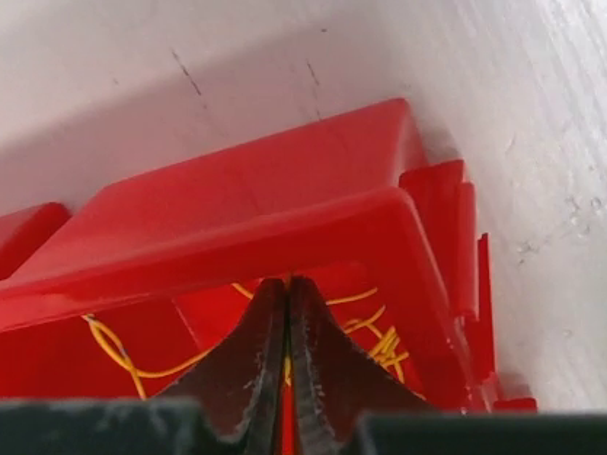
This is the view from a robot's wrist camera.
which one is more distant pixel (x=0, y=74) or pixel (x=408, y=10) pixel (x=0, y=74)
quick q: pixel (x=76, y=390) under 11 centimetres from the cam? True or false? false
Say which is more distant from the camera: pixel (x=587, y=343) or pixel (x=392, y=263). pixel (x=587, y=343)
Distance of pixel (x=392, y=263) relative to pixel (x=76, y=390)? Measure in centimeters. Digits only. 11.1
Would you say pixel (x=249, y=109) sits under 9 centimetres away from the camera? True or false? false
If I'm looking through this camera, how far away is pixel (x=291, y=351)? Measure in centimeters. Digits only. 10.4
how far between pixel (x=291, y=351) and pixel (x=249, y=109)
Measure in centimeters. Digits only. 9.5
